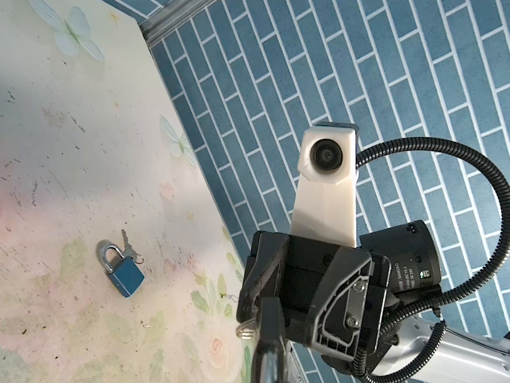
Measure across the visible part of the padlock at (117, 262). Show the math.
Real span ≈ 6.4 cm
Edges: (104, 244), (136, 288)
Span in pixels = sqrt((136 - 104)^2 + (288 - 244)^2) = 54 px
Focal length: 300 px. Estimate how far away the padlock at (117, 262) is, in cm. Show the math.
Depth = focal length * real span / span in pixels = 300 * 6.4 / 54 = 35.6 cm
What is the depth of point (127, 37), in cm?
57.2
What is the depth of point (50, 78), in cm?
38.1
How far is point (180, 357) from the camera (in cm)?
43.3
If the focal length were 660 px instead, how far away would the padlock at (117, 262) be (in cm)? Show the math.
Depth = focal length * real span / span in pixels = 660 * 6.4 / 54 = 78.2 cm
